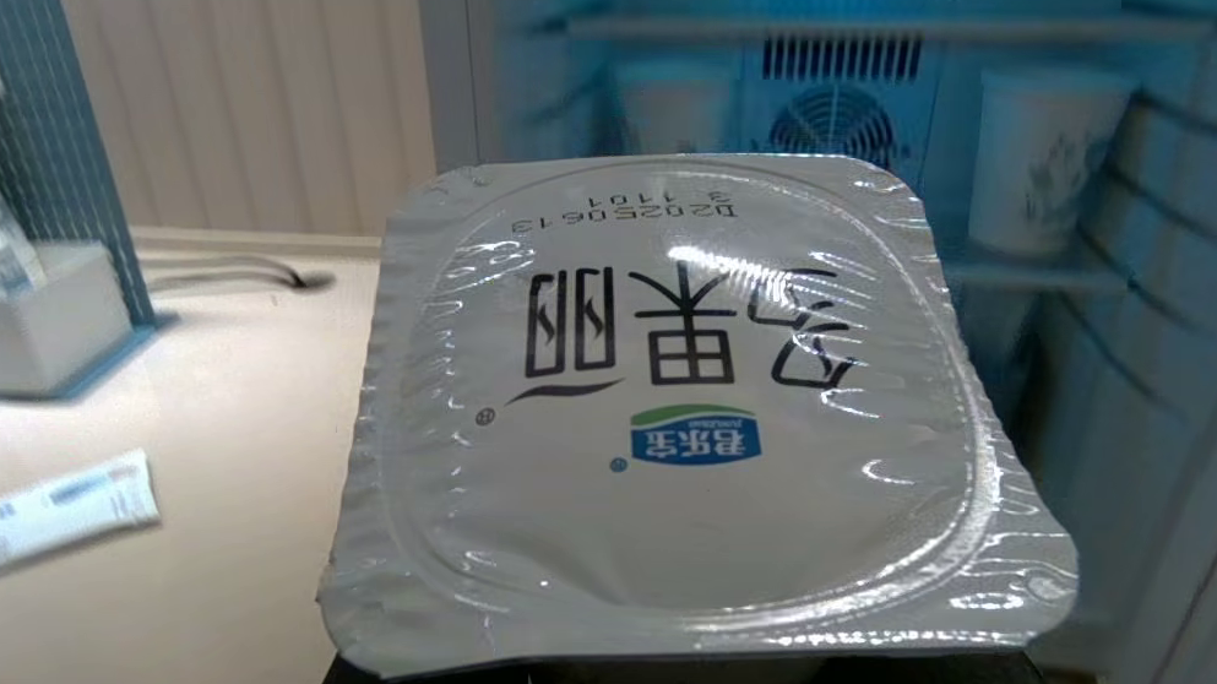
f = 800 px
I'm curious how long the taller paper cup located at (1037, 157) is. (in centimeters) 9.7
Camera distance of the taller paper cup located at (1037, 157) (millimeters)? 410
